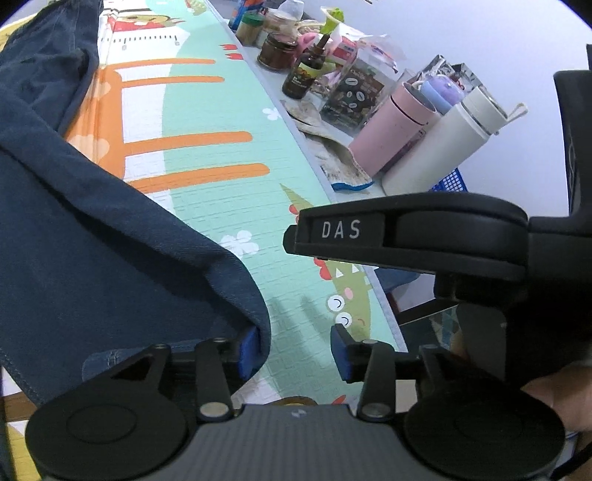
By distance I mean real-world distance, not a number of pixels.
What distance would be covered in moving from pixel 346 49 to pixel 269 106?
0.277 meters

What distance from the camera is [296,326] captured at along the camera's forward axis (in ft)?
0.869

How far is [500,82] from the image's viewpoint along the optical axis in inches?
27.39

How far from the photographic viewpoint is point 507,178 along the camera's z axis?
2.570 feet

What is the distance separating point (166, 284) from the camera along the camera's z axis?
0.703ft

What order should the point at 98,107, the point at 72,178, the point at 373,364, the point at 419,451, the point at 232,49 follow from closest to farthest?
the point at 419,451
the point at 373,364
the point at 72,178
the point at 98,107
the point at 232,49

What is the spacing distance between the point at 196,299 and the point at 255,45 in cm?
59.5

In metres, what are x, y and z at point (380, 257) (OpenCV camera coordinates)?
(0.020, 0.002, 0.066)

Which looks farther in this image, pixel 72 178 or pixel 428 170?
pixel 428 170

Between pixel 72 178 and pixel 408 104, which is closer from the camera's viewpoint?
pixel 72 178

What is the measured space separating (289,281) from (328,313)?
0.055 metres

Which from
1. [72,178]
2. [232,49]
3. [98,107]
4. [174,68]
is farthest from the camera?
[232,49]

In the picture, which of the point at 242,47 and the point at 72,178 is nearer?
the point at 72,178

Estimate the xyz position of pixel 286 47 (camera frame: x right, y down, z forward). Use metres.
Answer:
(-0.028, -0.416, 0.448)

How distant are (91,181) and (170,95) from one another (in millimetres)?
210

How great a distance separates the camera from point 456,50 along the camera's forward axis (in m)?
0.776

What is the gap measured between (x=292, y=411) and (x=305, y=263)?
0.247 m

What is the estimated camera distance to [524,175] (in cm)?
72.4

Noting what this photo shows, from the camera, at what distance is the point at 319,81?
45.9 cm

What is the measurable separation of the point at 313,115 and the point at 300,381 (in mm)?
415

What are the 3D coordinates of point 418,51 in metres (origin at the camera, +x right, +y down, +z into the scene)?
(0.528, -0.892, 0.906)

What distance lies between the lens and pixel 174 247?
19.8 cm

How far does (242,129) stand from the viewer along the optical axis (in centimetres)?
34.9
